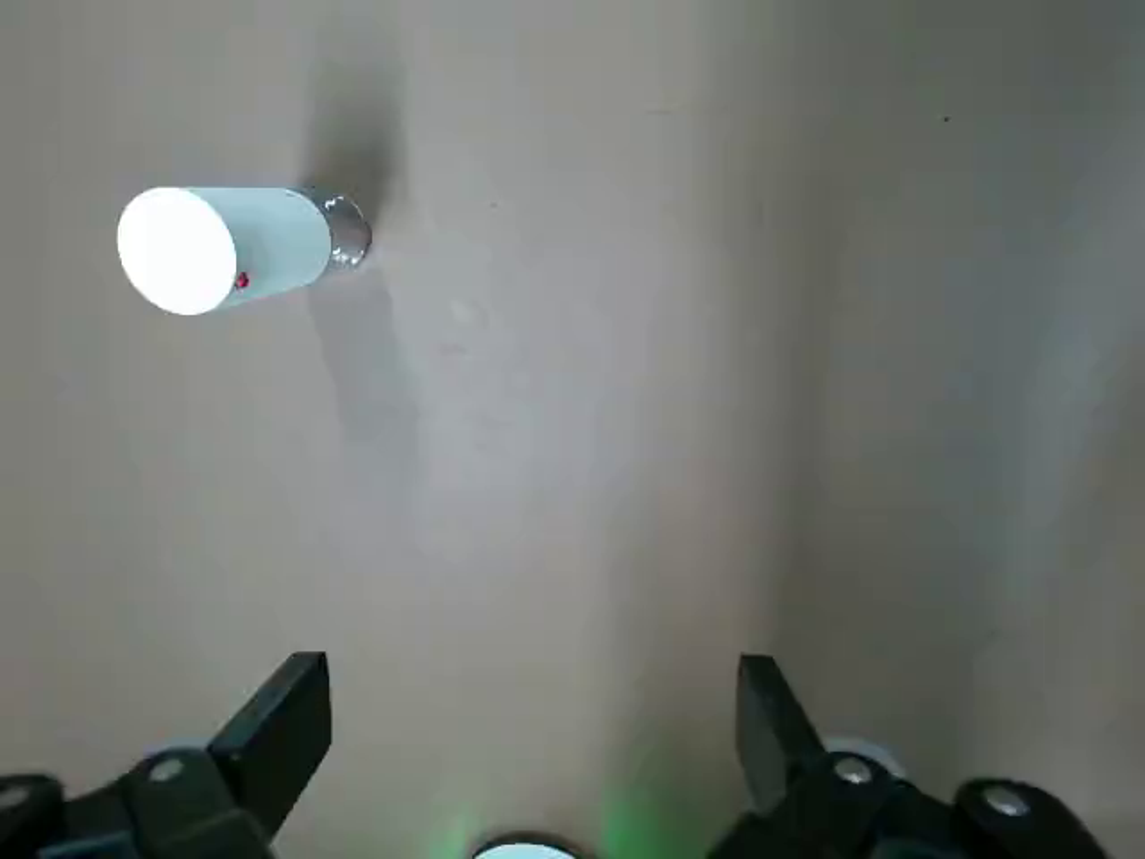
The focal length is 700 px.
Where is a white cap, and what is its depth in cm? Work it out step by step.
Location: (176, 242)
Edge pixels: (178, 188), (178, 314)
Size in the image = 314 − 188 = 126 px
Real size ≈ 5.9 cm
Distance = focal length × real size ÷ size in the image = 700 × 5.9 ÷ 126 = 32.8 cm
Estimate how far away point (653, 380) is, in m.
0.515
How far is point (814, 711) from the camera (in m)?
0.598
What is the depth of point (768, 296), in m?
0.488
